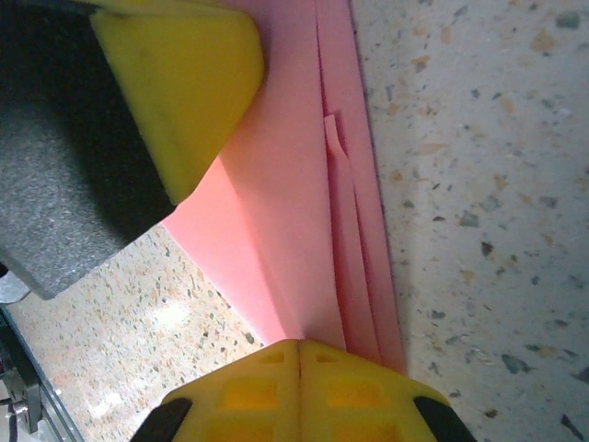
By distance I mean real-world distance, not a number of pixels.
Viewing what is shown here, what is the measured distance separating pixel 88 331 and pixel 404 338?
0.191 m

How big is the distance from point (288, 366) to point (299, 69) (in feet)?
0.207

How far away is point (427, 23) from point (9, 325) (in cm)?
42.9

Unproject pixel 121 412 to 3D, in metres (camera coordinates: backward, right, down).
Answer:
(-0.192, -0.093, 0.101)

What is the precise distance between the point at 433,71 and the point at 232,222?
2.51 inches

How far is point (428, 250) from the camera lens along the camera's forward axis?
0.227 ft

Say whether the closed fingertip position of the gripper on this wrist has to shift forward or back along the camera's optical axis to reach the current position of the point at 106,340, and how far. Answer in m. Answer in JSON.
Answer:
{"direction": "forward", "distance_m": 0.094}

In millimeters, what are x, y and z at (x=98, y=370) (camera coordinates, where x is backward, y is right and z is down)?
(-203, -112, 83)

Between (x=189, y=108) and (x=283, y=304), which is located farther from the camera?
(x=283, y=304)

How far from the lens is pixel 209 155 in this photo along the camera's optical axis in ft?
0.237

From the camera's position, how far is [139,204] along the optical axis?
67mm

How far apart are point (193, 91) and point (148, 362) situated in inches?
5.33

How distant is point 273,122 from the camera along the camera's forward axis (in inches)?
3.32

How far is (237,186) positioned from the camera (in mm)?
97

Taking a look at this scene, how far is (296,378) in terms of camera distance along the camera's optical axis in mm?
70

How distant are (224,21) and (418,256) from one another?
5.8 centimetres

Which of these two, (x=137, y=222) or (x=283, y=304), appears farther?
(x=283, y=304)

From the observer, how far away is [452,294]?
0.068 meters

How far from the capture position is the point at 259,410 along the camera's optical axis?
0.060 meters

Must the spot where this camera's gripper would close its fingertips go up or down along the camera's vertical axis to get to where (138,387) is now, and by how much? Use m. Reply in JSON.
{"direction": "down", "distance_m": 0.043}

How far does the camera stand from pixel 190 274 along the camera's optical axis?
12.4 cm

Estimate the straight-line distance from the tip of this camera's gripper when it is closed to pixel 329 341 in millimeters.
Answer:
11

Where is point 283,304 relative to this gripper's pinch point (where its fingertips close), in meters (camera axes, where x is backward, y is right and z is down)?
(-0.002, -0.005, -0.014)

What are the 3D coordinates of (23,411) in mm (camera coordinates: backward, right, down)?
(-319, -243, 167)

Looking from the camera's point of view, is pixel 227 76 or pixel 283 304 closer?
pixel 227 76
